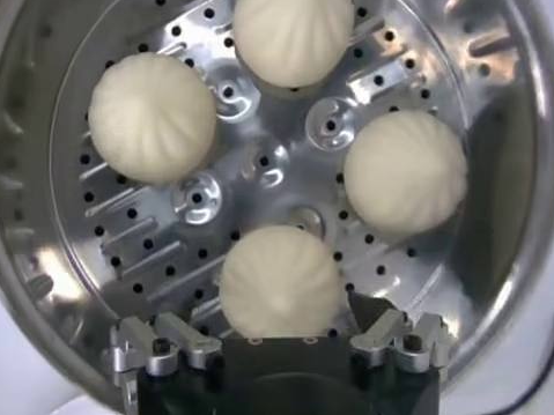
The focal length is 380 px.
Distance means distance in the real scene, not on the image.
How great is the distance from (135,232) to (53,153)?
74mm

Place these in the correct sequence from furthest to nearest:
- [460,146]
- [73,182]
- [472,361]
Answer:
[73,182], [460,146], [472,361]

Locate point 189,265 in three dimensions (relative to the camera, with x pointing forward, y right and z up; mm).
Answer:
(253, -59, -39)

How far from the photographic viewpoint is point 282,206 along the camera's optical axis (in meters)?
0.254

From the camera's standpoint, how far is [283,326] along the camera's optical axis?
22.0 cm

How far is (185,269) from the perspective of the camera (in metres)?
0.253

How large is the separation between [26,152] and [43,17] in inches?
3.02

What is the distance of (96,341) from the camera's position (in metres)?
0.220

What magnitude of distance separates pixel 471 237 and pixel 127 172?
203 millimetres

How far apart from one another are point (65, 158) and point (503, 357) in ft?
1.536

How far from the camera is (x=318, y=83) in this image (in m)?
0.249

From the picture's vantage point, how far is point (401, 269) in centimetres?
25.4

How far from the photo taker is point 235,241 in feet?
0.833

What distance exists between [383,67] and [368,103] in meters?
0.025

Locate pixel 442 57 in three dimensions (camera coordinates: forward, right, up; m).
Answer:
(0.241, 0.102, 0.093)

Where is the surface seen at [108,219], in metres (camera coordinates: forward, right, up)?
(0.248, -0.113, -0.008)

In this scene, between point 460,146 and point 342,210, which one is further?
point 342,210

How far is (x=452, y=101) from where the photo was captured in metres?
0.242

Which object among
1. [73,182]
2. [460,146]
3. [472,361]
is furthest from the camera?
[73,182]

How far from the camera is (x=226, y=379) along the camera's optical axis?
0.137 meters

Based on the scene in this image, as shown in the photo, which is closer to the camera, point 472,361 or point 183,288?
point 472,361

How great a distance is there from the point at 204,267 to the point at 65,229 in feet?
0.309

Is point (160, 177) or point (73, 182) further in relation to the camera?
point (73, 182)
